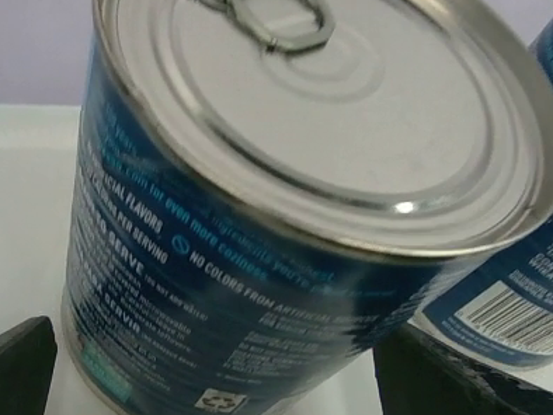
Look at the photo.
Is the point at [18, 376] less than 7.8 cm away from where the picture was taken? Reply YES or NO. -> NO
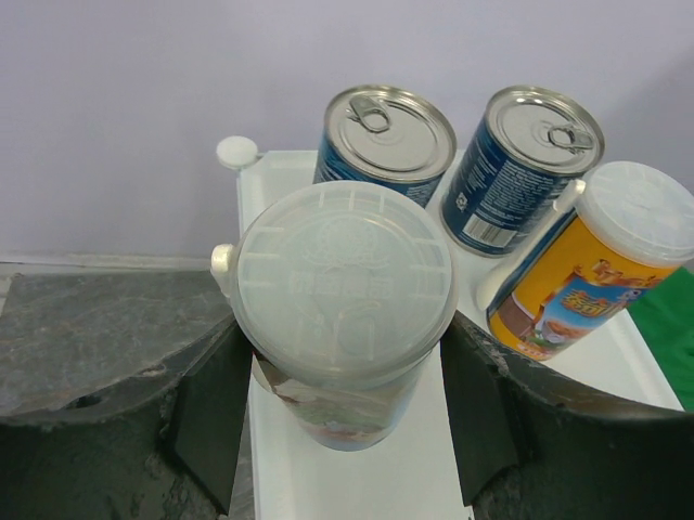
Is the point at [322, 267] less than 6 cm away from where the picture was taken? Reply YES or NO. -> NO
